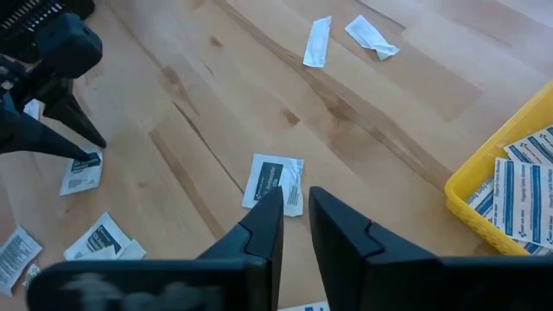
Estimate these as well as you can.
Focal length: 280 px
What is the true 3D distance from the surface at (25,46) to the surface at (15,215)? Roughly is fine. Use a full sentence.
Taking depth into account, the surface at (25,46) and the surface at (15,215) are 239 millimetres apart.
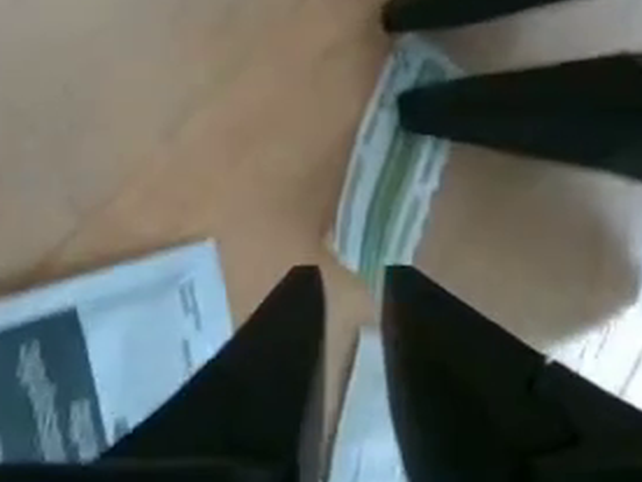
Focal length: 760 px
What is the true 3D distance from the surface at (550,52) to the surface at (319,129)? Roughly is fine. Use a full sentence.
Taking depth into account, the surface at (550,52) and the surface at (319,129) are 69 millimetres apart.
